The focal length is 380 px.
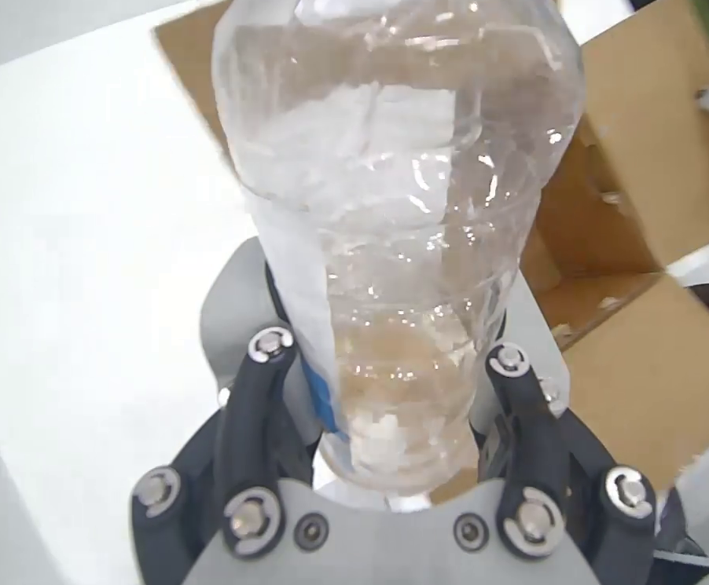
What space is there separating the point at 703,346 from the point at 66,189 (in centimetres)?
64.6

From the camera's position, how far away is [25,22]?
429mm

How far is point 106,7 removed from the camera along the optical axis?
438 millimetres

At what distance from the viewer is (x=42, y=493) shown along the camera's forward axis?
422 mm

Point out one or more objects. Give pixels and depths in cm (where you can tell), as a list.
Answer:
- bottle (395, 125)
- table (63, 162): 43.0 cm

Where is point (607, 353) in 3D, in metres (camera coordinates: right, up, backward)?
(0.202, -0.050, -0.281)

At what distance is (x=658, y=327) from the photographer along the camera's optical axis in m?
0.28

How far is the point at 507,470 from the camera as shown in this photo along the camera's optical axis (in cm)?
6.9

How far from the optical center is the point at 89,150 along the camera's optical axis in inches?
17.03

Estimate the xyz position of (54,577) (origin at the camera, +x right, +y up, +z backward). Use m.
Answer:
(-0.327, -0.310, -0.426)

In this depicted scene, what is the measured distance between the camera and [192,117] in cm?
44.3

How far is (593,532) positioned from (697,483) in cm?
173.8

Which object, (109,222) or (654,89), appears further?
(109,222)

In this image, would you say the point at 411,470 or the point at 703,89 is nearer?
the point at 411,470

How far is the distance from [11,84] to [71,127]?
0.09 metres

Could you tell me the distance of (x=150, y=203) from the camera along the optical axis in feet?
1.44

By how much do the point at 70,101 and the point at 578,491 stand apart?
57.6 centimetres

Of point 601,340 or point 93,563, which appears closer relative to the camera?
point 601,340
